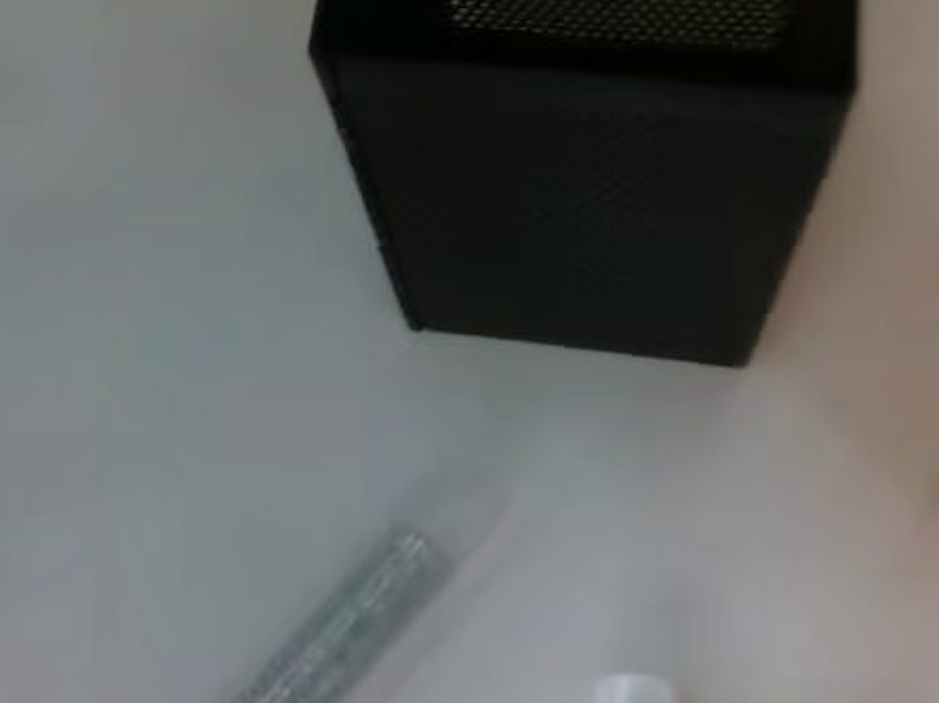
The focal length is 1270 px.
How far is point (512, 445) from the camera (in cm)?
25.9
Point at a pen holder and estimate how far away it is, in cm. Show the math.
Position in the image: (594, 118)
Edge pixels: (323, 85), (849, 106)
Span in pixels = sqrt((849 - 323)^2 + (106 - 85)^2) = 526 px
True span: about 7.0 cm
Distance = focal length * true span / span in pixels = 1270 * 7.0 / 526 = 16.9 cm
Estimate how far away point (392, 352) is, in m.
0.270
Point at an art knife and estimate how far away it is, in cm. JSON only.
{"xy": [289, 695], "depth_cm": 23.9}
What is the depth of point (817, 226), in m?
0.267
